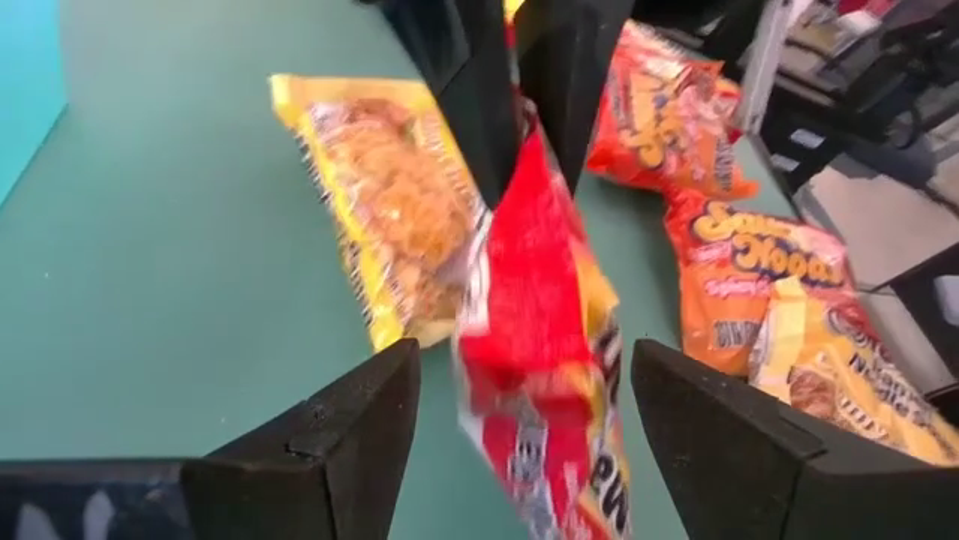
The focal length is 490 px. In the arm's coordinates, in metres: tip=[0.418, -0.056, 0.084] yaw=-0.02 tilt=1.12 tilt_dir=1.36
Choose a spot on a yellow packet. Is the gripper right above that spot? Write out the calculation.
Yellow packet: at (397, 210)
Spot straight below the gripper: (528, 359)
Error right in the picture ~ -0.030 m
Error up in the picture ~ 0.089 m
Picture right, in the arm's axes = (cos(yaw), sin(yaw)) = (cos(-0.02), sin(-0.02)) = (1.000, -0.020)
Picture up, in the arm's axes = (-sin(yaw), cos(yaw)) = (0.020, 1.000)
Move = error right * picture right + error up * picture up = -0.030 * (1.000, -0.020) + 0.089 * (0.020, 1.000) = (-0.028, 0.090) m
Target = tip + move = (0.418, -0.056) + (-0.028, 0.090) = (0.390, 0.034) m
Distance to move = sqrt((-0.028)**2 + 0.090**2) = 0.094 m
Lined up (within 0.02 m)? 0.094 >= 0.02, so no
